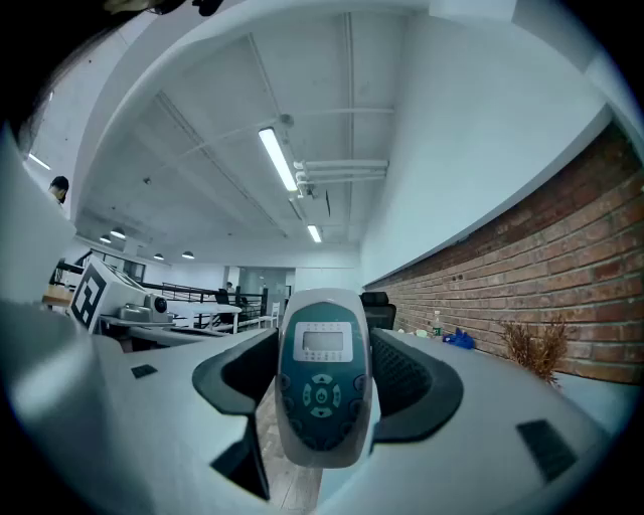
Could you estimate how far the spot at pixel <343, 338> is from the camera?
0.08 meters.
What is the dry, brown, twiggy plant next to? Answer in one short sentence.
The dry plant is next to the brick wall.
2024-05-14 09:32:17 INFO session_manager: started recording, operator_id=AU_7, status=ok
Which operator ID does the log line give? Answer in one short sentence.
The operator ID in the log line is AU_7.
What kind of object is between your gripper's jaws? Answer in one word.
Remote
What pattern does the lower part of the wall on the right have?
Reddish-brown bricks
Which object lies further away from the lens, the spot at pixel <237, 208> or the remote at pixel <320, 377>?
The spot at pixel <237, 208>.
